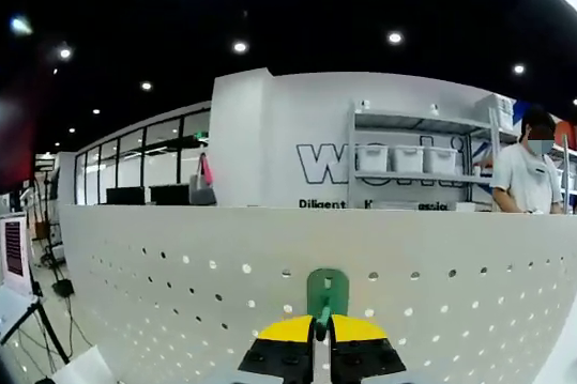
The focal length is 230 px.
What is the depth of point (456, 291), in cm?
12.3
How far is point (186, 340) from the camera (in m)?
0.153
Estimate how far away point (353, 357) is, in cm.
7.0
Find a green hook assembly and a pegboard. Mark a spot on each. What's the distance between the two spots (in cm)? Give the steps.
Green hook assembly: pixel (327, 294), depth ≈ 12.8 cm
Pegboard: pixel (190, 278), depth ≈ 14.2 cm
Gap across the image ≈ 10.1 cm
Depth gap = 14.2 − 12.8 = 1.4 cm
Straight-line distance = √(gap across the image² + depth gap²) = √(10.1² + 1.4²) = 10.2 cm
